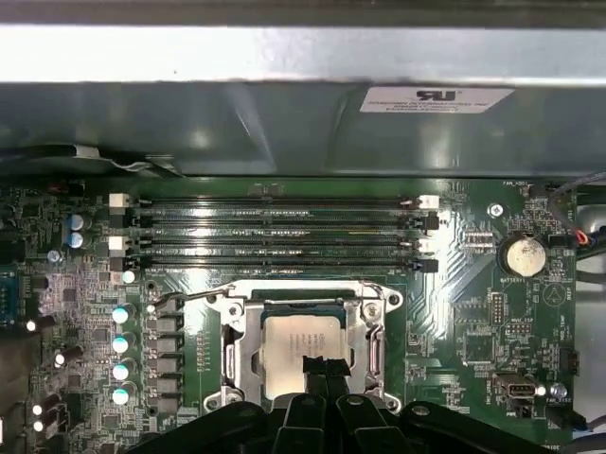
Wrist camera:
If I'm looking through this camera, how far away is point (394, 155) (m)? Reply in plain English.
From where the picture was taken, point (394, 155) is about 0.147 m away.
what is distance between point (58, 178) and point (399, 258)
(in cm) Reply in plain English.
Measured point to point, point (58, 178) and point (399, 258) are 18.0 cm apart.
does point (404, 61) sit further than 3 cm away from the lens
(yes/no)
yes
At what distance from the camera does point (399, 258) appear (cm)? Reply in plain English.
In this image, the depth of point (399, 258) is roughly 19.2 cm.
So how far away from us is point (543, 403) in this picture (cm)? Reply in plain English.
In camera coordinates, point (543, 403) has a depth of 19.7 cm.
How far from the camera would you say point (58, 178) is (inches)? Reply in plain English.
The z-distance from the camera to point (58, 178) is 7.5 in.
